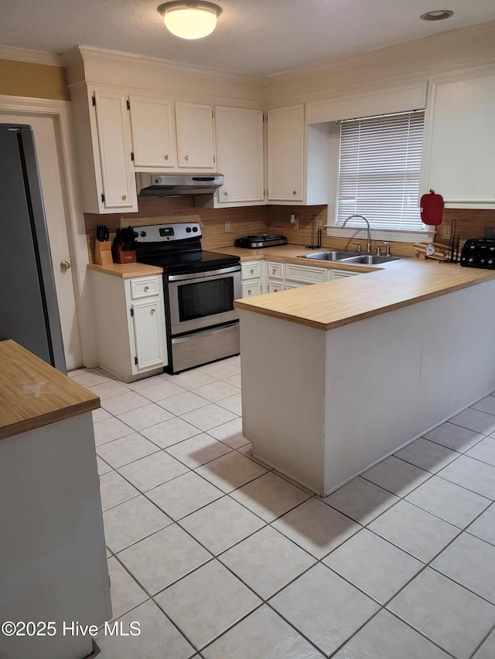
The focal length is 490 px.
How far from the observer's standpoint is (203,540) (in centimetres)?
214

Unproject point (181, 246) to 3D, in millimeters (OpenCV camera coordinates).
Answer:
(-617, -772, 4555)

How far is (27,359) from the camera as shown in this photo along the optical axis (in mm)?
1823

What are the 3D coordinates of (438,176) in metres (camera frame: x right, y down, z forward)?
(1.41, -1.13, 3.59)

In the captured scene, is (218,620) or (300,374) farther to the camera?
(300,374)

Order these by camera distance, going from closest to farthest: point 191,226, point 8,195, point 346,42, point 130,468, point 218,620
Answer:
point 218,620, point 8,195, point 130,468, point 346,42, point 191,226

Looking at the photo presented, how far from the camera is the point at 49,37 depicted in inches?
125

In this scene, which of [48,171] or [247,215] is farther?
[247,215]

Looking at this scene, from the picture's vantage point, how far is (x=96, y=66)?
351cm

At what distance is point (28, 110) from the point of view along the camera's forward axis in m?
3.57

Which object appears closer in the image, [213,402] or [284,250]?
[213,402]

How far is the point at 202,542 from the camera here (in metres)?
2.13

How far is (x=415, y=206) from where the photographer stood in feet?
13.6

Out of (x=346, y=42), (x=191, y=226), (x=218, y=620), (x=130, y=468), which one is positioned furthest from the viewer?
(x=191, y=226)

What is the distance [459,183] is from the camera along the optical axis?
3494mm

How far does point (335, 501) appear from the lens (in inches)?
93.7

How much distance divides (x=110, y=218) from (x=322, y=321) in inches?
103

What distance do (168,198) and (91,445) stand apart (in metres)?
3.38

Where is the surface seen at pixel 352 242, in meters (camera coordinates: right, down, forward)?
(0.99, -0.82, 4.60)

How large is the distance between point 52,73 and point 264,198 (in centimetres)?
214

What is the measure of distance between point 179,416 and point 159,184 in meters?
1.83

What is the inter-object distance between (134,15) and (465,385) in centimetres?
308

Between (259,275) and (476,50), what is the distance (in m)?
2.36
